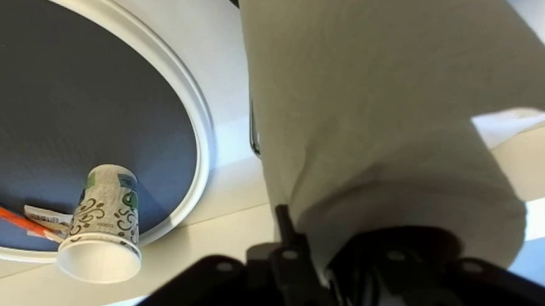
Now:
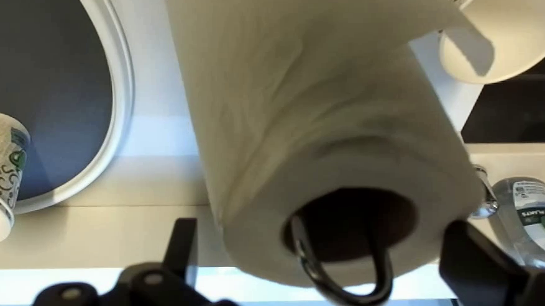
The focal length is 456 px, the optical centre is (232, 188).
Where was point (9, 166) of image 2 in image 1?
[125, 208]
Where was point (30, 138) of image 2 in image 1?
[136, 177]
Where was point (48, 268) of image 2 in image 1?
hidden
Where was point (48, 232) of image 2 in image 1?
[177, 252]
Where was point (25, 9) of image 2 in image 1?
[96, 72]
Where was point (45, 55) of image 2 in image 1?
[124, 105]
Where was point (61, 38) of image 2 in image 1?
[131, 86]
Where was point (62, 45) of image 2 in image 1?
[134, 91]
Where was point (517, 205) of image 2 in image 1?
out of view
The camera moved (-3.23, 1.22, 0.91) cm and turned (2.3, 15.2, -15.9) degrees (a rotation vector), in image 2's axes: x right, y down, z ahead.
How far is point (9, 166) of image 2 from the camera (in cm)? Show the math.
Match in image 1: (125, 208)
Lens distortion: small
Without the rotation = (125, 208) rotated by (-2.3, -15.2, 15.9) degrees = (-18, 178)
Shift in x = -18 - 9 = -27 px
Pixels from centre = -18 - 232 = -250 px
Depth = (focal length × move right - pixels from centre × move ahead) / shift = (456 × (-3.23) - (-250) × 0.91) / (-27) = (-1472.88 - (-227.5)) / (-27) = -1245.38 / (-27) = 46.1 cm
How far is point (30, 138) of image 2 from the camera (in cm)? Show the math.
Match in image 1: (136, 177)
Lens distortion: small
Without the rotation = (136, 177) rotated by (-2.3, -15.2, 15.9) degrees = (6, 149)
Shift in x = 6 - 30 = -24 px
Pixels from centre = 6 - 232 = -226 px
Depth = (focal length × move right - pixels from centre × move ahead) / shift = (456 × (-3.23) - (-226) × 0.91) / (-24) = (-1472.88 - (-205.66)) / (-24) = -1267.22 / (-24) = 52.8 cm
